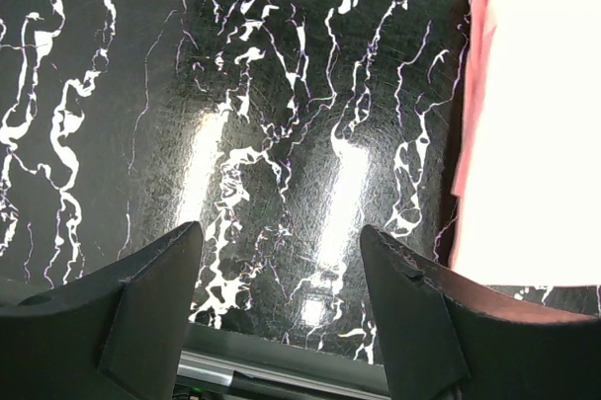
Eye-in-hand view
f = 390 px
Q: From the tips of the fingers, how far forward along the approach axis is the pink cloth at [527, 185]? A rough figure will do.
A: 0.11 m
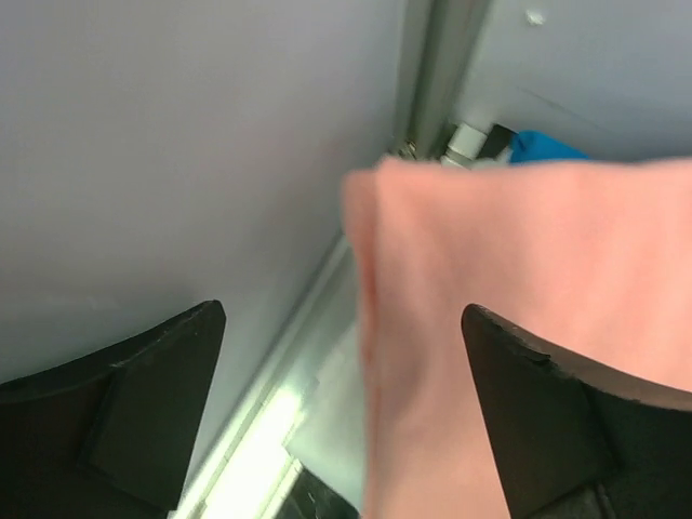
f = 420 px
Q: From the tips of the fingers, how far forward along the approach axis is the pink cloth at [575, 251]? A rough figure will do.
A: 0.03 m
